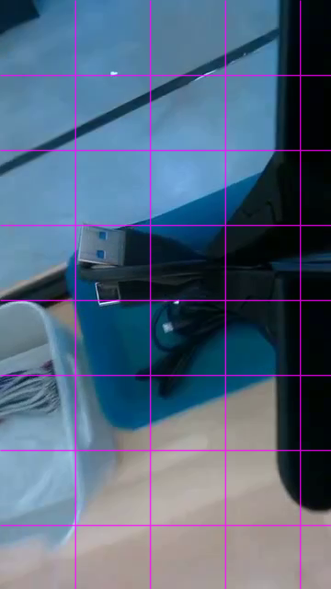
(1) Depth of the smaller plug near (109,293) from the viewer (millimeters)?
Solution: 97
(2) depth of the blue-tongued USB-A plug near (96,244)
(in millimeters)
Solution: 94
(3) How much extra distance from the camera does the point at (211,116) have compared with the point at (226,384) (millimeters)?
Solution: 1140
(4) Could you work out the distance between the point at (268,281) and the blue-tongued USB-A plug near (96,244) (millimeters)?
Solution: 55
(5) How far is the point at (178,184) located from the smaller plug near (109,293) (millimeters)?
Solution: 1277
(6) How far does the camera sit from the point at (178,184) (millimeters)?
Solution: 1278
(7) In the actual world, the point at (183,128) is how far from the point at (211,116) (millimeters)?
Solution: 141
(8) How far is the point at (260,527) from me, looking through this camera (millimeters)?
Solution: 200
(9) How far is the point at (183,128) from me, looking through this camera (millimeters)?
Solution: 1362
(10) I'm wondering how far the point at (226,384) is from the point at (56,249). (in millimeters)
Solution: 1234
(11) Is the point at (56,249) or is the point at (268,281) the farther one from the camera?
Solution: point at (56,249)
